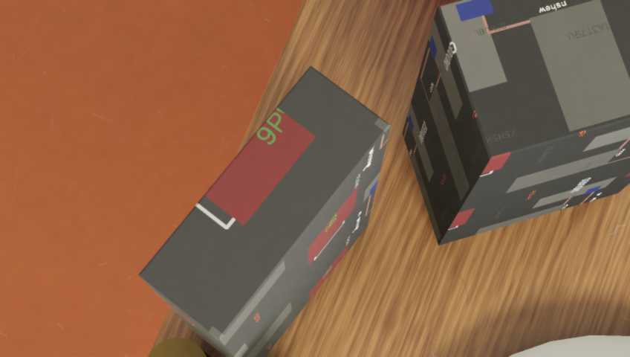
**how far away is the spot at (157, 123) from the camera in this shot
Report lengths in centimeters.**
The camera is 154.0 cm from the spot at (157, 123).

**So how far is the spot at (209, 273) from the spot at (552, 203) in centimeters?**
It's about 22.8 cm.

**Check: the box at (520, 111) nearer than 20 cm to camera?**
no

